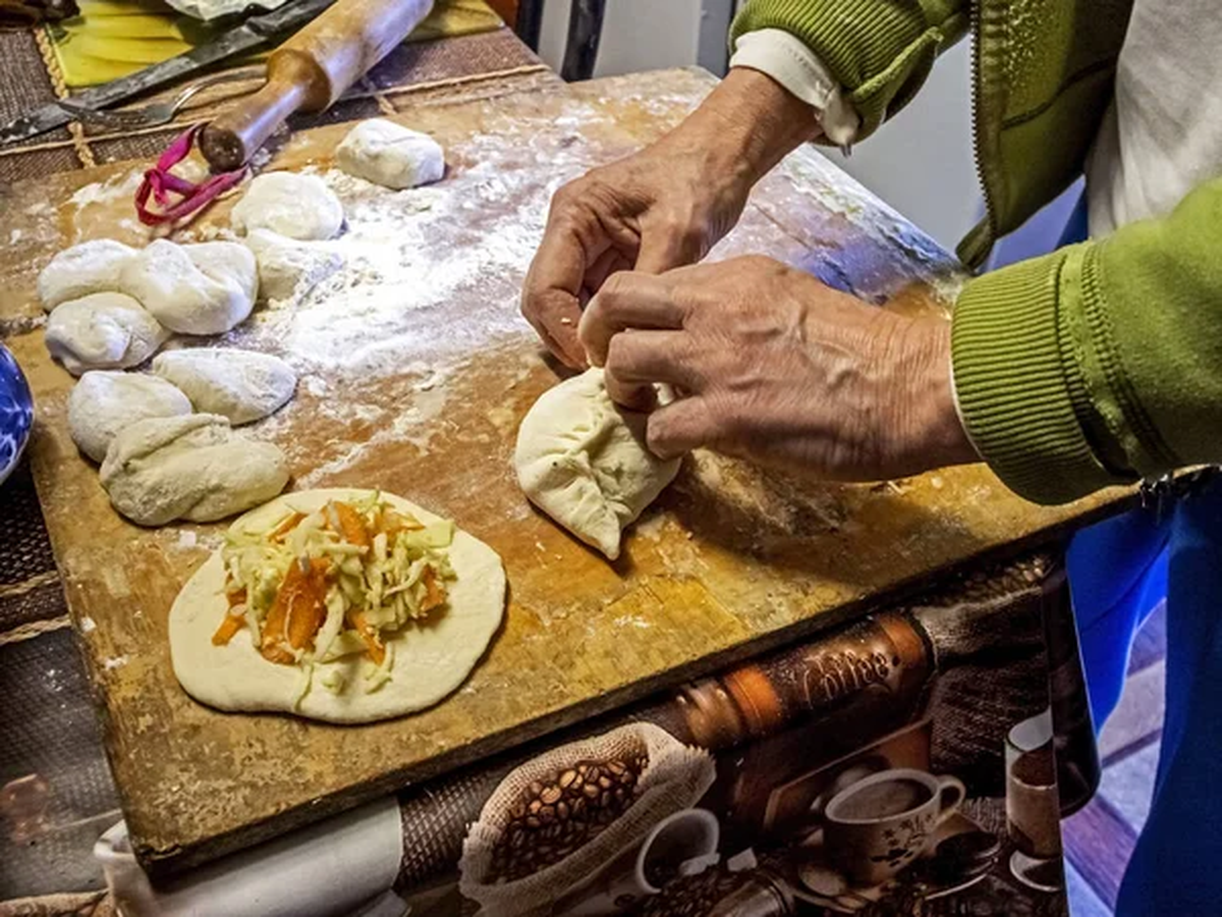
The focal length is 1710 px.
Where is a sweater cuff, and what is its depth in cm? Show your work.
Location: (1027, 380)
Opposite edges: (1007, 267), (1049, 502)
Size in pixels = sqrt((1049 - 1007)^2 + (502 - 267)^2) = 239 px
True size ≈ 9.9 cm
Depth = focal length * true size / size in pixels = 1710 * 9.9 / 239 = 70.8 cm
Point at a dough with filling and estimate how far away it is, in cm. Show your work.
Location: (414, 644)
Opposite edges: (170, 653), (500, 620)
Size in pixels = sqrt((500 - 170)^2 + (653 - 620)^2) = 332 px
True size ≈ 14.4 cm
Depth = focal length * true size / size in pixels = 1710 * 14.4 / 332 = 74.2 cm
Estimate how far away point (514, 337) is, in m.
0.917
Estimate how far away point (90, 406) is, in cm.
82.4
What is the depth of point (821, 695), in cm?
76.9
